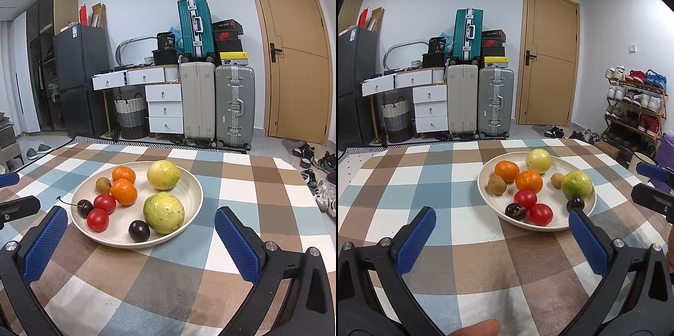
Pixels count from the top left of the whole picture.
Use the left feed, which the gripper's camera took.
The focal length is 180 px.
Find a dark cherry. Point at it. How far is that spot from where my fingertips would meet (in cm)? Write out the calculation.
Where the fingertips would meet: at (143, 208), depth: about 12.9 cm
Dark cherry: at (139, 231), depth: about 21.0 cm
Ahead = object depth - fingertip depth = 21.0 - 12.9 = 8.1 cm
Right of the fingertips: about -0.3 cm
Down from the fingertips: about 5.4 cm
Total distance = sqrt(ahead^2 + right^2 + down^2) = sqrt(8.1^2 + (-0.3)^2 + 5.4^2) = 9.7 cm
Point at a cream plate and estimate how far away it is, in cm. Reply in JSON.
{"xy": [194, 190], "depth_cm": 28.8}
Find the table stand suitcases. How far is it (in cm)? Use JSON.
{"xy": [217, 103], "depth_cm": 150.5}
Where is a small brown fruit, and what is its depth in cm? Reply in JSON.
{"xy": [103, 185], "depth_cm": 31.4}
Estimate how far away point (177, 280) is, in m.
0.165
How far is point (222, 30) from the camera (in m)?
1.290
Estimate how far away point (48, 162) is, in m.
0.514
